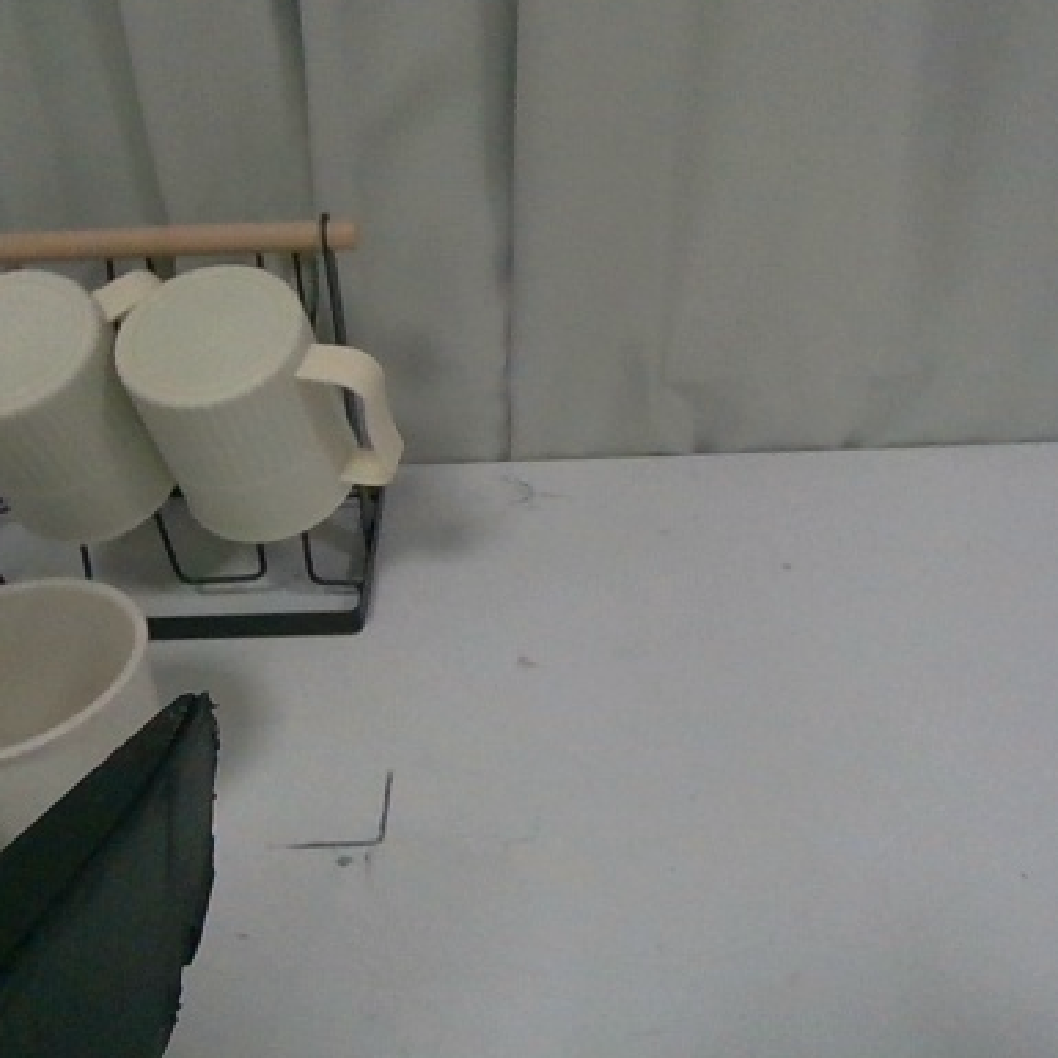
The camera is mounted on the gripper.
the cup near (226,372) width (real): 3 inches
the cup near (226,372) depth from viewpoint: 16 inches
